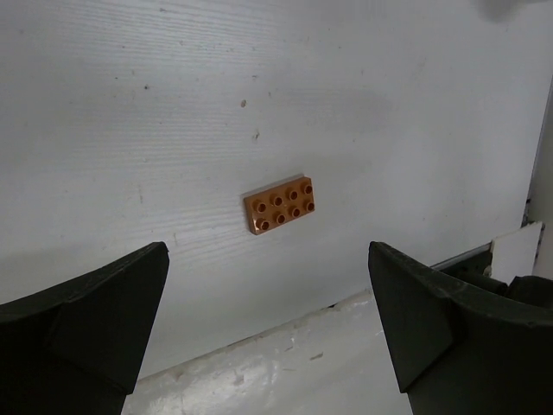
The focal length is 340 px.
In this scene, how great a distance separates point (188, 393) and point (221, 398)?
1.39 inches

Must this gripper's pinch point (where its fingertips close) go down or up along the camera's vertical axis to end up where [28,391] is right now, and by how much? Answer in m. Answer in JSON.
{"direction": "down", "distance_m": 0.022}

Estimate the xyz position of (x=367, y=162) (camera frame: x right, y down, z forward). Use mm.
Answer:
(91, -51, 346)

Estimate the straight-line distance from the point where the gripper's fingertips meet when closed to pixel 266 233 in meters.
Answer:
0.15

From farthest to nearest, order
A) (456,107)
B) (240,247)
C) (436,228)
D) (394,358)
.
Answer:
(436,228)
(456,107)
(240,247)
(394,358)

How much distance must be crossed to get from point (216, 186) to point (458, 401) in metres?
0.21

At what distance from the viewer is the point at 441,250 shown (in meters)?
0.47

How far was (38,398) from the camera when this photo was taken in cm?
7.5

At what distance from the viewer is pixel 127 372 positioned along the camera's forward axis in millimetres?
113

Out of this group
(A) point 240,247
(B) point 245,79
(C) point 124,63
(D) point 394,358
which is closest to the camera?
(D) point 394,358

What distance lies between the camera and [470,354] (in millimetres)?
69

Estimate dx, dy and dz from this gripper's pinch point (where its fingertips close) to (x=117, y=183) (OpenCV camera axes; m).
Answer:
(-0.100, -0.035, 0.070)

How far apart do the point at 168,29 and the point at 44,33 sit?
6.8 cm

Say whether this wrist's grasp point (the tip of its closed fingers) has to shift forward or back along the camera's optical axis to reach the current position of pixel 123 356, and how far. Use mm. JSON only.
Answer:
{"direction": "back", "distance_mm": 39}

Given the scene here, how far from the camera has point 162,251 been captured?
0.485 feet

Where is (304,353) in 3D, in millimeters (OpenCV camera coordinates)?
(27, 149, 356)

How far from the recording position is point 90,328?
92 millimetres

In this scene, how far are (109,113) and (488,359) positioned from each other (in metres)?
0.22

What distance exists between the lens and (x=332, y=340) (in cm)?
37.7

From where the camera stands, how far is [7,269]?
7.74 inches

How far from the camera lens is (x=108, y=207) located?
21.9cm

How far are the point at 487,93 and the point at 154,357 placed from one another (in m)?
0.50

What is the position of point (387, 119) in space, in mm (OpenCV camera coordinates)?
(112, -95, 347)

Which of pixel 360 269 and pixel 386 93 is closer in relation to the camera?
pixel 386 93

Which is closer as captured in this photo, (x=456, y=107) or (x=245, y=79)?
(x=245, y=79)

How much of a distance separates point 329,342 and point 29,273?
0.29 meters

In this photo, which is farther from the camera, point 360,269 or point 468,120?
point 468,120
